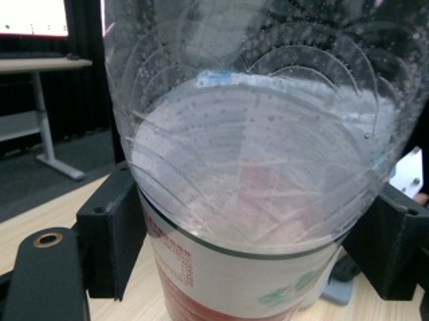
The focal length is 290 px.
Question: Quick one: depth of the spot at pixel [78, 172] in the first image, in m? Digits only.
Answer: 1.85

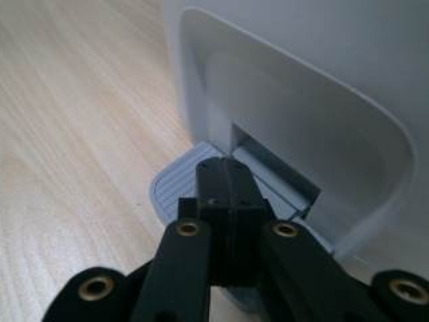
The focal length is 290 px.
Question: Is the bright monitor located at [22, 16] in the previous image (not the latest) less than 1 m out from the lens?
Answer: nope

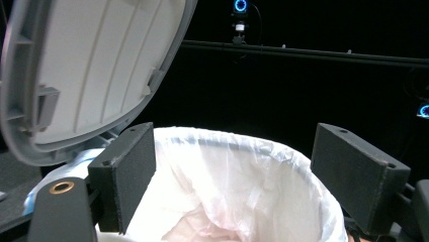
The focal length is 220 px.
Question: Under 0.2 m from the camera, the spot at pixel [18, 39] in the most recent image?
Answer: yep

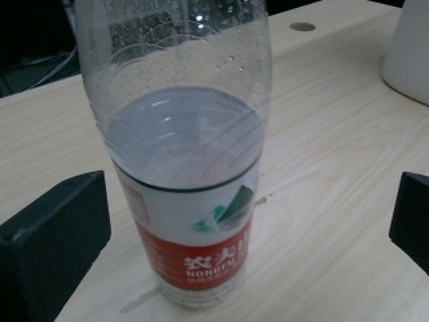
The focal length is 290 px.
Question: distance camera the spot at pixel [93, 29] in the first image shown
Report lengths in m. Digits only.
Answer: 2.10

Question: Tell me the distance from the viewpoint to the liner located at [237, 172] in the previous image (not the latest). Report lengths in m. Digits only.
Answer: 0.27

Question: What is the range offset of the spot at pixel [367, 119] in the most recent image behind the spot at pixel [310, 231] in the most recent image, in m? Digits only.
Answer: 0.10

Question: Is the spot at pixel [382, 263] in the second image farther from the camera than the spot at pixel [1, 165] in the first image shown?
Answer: nope

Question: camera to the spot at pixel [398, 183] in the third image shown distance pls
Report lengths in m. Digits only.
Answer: 0.07

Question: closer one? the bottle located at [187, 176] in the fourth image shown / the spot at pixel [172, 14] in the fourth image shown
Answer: spot at pixel [172, 14] in the fourth image shown

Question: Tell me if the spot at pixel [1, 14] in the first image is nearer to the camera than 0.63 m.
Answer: nope

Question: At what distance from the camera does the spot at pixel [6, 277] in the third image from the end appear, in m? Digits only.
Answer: 0.11

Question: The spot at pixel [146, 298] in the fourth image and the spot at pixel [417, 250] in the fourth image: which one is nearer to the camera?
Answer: spot at pixel [417, 250] in the fourth image

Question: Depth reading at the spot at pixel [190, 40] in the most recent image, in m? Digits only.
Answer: 0.08

